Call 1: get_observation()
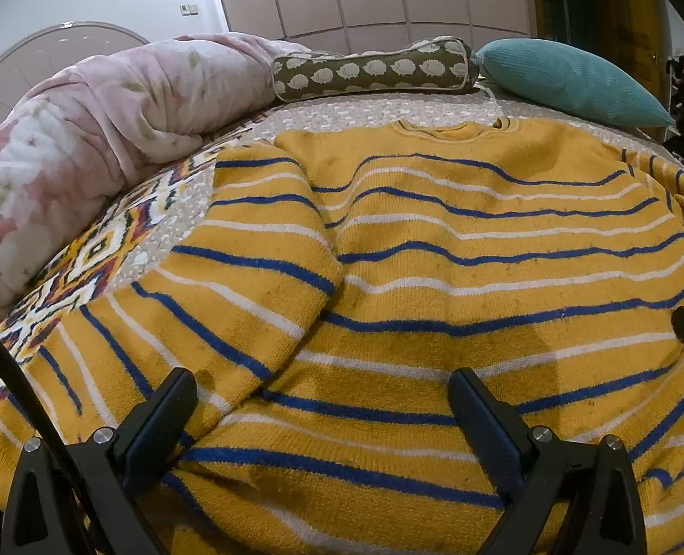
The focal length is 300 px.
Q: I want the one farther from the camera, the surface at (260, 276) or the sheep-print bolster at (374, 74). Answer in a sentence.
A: The sheep-print bolster at (374, 74) is more distant.
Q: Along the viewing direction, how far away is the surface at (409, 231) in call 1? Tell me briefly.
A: Maybe 14.6 cm.
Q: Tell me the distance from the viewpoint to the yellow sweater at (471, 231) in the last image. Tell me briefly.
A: Approximately 16.1 cm.
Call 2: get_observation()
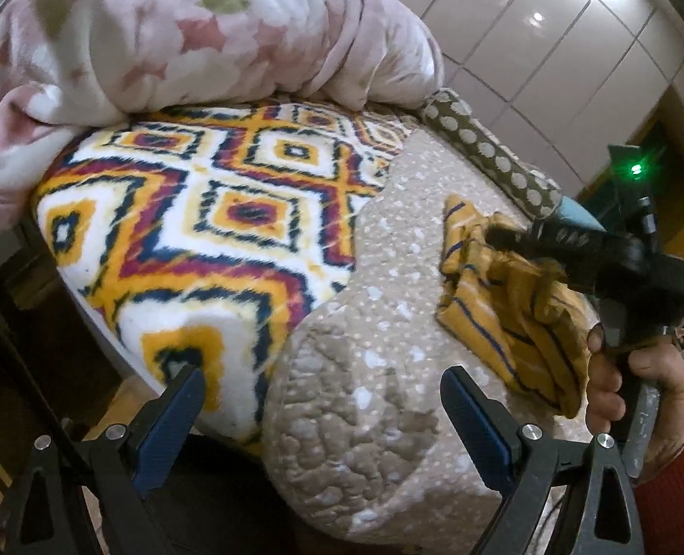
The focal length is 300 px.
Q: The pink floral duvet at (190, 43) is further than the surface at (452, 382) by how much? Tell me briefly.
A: Estimated 7.7 cm.
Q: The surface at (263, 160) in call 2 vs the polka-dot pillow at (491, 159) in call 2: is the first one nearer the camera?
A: yes
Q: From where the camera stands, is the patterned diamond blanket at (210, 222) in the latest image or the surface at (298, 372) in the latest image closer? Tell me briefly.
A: the surface at (298, 372) in the latest image
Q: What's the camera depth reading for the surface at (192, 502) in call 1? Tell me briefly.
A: About 6.4 cm.
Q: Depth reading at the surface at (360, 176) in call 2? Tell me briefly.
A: Depth: 32.0 cm.
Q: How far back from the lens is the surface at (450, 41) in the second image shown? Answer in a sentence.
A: I'd estimate 149.5 cm.
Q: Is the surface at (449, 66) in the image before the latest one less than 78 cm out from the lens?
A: yes
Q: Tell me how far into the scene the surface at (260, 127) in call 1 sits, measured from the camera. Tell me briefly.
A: Maybe 42.7 cm.
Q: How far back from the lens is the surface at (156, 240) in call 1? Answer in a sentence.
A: The camera is 21.4 cm from the surface at (156, 240) in call 1.
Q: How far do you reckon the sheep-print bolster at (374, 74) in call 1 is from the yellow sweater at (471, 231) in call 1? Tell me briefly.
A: Around 45.0 cm, point to point.
